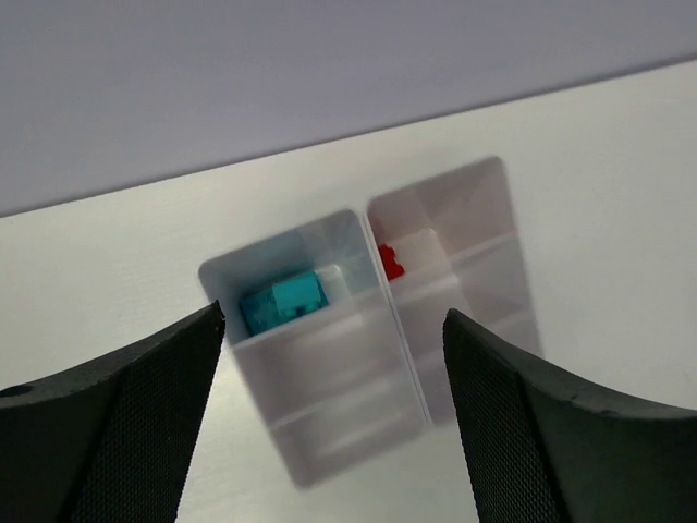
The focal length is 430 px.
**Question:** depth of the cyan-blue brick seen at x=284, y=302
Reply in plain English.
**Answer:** The range from the camera to the cyan-blue brick seen at x=284, y=302 is 30.1 centimetres.

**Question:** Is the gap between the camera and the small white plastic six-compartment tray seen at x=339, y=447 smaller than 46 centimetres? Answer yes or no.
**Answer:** Yes

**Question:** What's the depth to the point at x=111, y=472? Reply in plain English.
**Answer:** The estimated depth of the point at x=111, y=472 from the camera is 8.2 centimetres.

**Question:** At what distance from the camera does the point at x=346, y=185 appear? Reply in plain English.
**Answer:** Along the camera's viewing axis, the point at x=346, y=185 is 38.6 centimetres out.

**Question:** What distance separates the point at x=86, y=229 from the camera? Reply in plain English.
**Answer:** The point at x=86, y=229 sits 35.7 centimetres from the camera.

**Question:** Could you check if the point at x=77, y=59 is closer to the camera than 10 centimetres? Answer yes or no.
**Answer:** No

